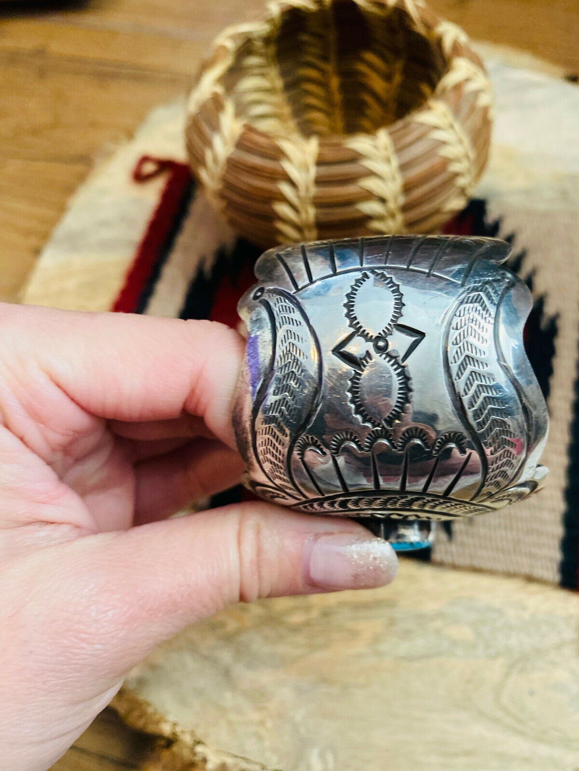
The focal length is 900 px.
(1) Estimate the camera's range to the silver cuff bracelet at (x=389, y=381). Answer in centimetres. No need to be exact.
Solution: It's about 16 centimetres away.
(2) Estimate the camera's range to the spot at pixel (x=329, y=624). Answer in centimetres. No need to be exact.
Solution: It's about 22 centimetres away.
(3) Estimate the camera's range to the spot at pixel (x=489, y=449). Answer in centimetres. No need to be exact.
Solution: It's about 16 centimetres away.
(4) Estimate the camera's range to the spot at pixel (x=459, y=174). Answer in centimetres. No need to be exact.
Solution: It's about 22 centimetres away.
(5) Estimate the camera's range to the spot at pixel (x=482, y=654). Answer in centimetres. No need to be exact.
Solution: It's about 22 centimetres away.
(6) Could you work out the distance between the silver cuff bracelet at (x=389, y=381) and the spot at pixel (x=459, y=174), in centimetres? No need to be exact.
Solution: approx 8 centimetres
